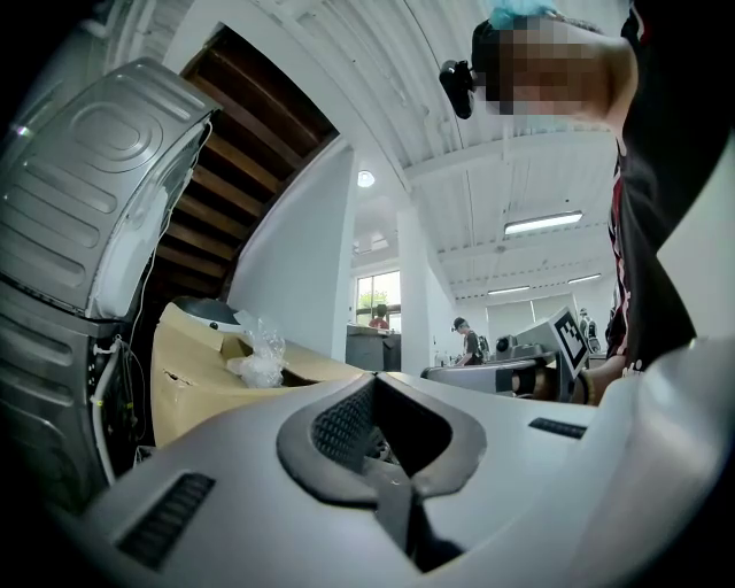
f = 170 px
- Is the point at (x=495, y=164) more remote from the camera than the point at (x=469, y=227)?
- no
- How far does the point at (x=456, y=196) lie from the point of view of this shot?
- approx. 6.4 ft
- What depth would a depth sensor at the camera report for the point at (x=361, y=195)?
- approx. 6.9 ft
